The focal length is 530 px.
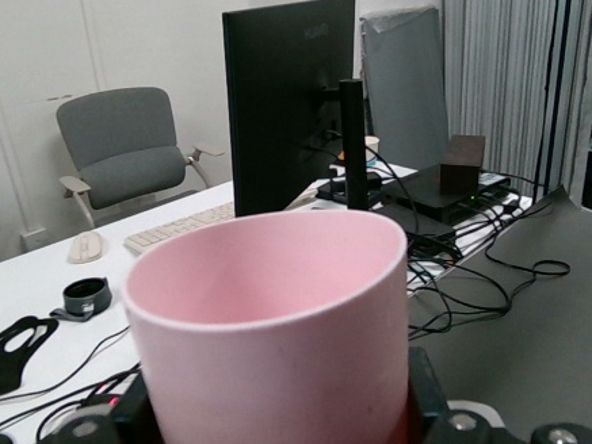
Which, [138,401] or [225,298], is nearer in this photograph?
[138,401]

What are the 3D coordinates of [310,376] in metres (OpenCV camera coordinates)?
(0.003, 0.029, 0.100)

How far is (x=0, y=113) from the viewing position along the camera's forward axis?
197.7 centimetres

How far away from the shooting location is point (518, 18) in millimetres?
2113

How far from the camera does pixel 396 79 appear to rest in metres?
2.257

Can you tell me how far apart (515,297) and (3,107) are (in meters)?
1.914

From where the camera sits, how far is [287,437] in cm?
10.4

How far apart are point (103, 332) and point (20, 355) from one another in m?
0.118

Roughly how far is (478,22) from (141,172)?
5.228 ft

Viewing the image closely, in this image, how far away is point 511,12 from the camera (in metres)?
2.126

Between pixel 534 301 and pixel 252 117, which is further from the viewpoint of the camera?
pixel 534 301

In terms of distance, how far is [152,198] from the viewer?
2.286m

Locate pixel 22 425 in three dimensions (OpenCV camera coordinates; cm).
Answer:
(-34.1, 25.4, 68.5)

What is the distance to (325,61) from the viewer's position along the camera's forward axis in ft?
3.107

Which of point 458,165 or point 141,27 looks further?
point 141,27

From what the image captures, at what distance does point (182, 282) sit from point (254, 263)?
0.91 inches

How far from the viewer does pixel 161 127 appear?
219.6 centimetres

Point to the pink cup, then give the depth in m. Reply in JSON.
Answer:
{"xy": [272, 372], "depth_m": 0.098}
